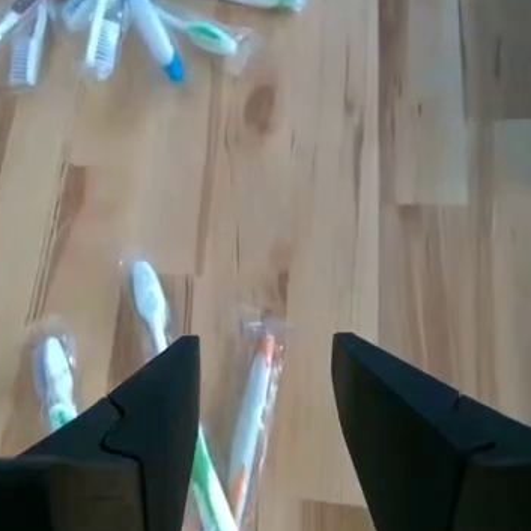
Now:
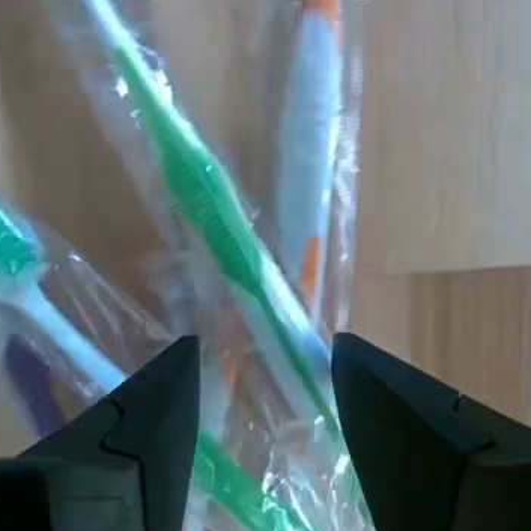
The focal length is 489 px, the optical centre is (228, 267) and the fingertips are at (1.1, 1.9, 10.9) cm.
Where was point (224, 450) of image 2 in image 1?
out of view
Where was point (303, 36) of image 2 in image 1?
[255, 367]
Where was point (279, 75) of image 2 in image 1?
[241, 388]
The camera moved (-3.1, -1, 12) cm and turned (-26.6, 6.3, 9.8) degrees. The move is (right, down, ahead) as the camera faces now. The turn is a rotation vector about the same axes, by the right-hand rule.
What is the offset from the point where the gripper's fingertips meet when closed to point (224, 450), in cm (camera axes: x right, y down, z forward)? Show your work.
Match in image 1: out of view, so can't triangulate
Depth by eye ~ 12.9 cm
Right of the camera = (x - centre x) * depth / focal length = (224 - 228) * 12.9 / 489 = -0.1 cm
Down from the camera = (y - centre y) * depth / focal length = (450 - 267) * 12.9 / 489 = 4.8 cm
Offset = (right, down, depth) - fingertips = (-0.1, 4.8, 12.9) - (1.1, 1.9, 10.9) = (-1.2, 2.9, 2.0) cm
Is that point where the fingertips would close? no
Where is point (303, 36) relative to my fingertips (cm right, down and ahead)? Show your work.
Match in image 1: (255, 367)
Lens distortion: small
Without the rotation = (255, 367) rotated by (26.6, -6.3, -9.8) degrees = (197, 135)
Parallax in x = 197 - 303 = -106 px
Pixels from centre = 197 - 228 = -31 px
Depth = (focal length * move right - pixels from centre * move ahead) / parallax = (489 * (-3.1) - (-31) * 12) / (-106) = (-1515.9 - (-372)) / (-106) = -1143.9 / (-106) = 10.8 cm
Right of the camera = (x - centre x) * depth / focal length = (303 - 228) * 10.8 / 489 = 1.7 cm
Down from the camera = (y - centre y) * depth / focal length = (36 - 267) * 10.8 / 489 = -5.1 cm
Offset = (right, down, depth) - fingertips = (1.7, -5.1, 10.8) - (1.1, 1.9, 10.9) = (0.6, -7.0, -0.1) cm
Is that point where the fingertips would close? no
